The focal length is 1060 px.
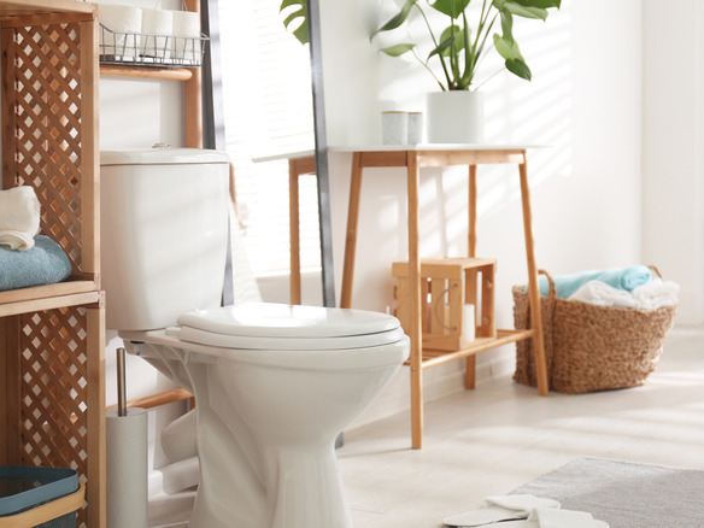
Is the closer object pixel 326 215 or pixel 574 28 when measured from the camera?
pixel 326 215

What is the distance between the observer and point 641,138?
16.5ft

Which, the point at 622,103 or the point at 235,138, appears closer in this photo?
the point at 235,138

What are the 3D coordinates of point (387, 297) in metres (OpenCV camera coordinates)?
(0.11, 0.10, 3.28)

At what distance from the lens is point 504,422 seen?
3136 mm

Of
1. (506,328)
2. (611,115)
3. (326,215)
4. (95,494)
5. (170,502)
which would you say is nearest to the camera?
(95,494)

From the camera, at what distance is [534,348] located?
355cm

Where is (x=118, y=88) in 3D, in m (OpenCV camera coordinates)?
(-0.51, -0.38, 2.29)

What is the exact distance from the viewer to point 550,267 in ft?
13.7

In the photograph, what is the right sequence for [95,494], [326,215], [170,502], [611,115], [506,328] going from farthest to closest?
[611,115]
[506,328]
[326,215]
[170,502]
[95,494]

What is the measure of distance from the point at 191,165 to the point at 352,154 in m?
0.98

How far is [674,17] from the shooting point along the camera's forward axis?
4.87 meters

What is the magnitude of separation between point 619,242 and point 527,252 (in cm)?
153

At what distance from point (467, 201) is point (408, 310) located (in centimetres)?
66

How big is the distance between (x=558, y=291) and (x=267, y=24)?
1.58 m

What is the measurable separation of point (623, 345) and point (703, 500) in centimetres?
117

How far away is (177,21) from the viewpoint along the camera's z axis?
2.24m

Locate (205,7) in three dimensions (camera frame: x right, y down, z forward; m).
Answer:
(-0.34, -0.60, 2.45)

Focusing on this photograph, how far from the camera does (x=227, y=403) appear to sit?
2.18m

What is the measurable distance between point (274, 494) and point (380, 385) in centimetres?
31

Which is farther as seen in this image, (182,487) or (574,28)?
(574,28)

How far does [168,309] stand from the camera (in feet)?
7.15

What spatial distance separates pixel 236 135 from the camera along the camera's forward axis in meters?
2.56
